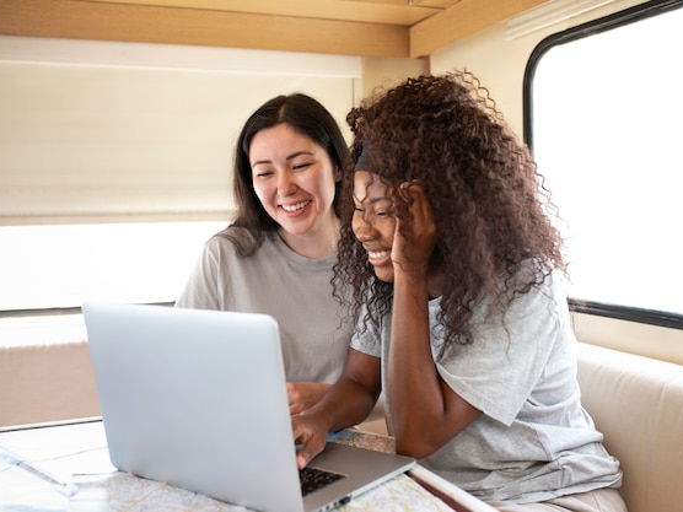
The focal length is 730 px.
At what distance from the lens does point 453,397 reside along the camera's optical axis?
1431 mm

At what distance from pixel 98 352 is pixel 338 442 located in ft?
1.78

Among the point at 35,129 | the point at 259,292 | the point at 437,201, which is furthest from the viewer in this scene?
the point at 35,129

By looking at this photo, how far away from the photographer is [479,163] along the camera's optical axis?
1.50 metres

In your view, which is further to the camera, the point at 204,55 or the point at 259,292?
the point at 204,55

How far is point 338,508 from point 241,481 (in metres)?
0.17

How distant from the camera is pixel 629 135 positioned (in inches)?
102

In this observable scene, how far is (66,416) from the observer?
2653 millimetres

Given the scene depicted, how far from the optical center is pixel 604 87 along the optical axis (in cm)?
270

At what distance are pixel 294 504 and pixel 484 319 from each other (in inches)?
22.4

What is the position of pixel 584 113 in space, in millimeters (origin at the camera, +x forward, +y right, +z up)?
(2803, 935, 549)

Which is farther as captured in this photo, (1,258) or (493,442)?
(1,258)

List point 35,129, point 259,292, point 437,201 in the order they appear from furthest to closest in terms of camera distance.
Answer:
point 35,129 > point 259,292 > point 437,201

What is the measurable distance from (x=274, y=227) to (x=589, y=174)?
1328 millimetres

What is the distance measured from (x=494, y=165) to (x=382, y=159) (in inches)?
9.3

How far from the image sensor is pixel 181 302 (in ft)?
6.99

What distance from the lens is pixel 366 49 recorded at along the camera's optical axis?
11.2 feet

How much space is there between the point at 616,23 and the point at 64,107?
2.26 metres

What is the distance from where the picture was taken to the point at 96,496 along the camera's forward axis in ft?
4.15

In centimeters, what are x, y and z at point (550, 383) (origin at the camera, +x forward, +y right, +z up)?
(154, 44, -27)

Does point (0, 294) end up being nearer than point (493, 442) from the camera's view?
No

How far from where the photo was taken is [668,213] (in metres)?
2.46

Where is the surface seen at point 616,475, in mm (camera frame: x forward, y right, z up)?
(1626, 614, -492)
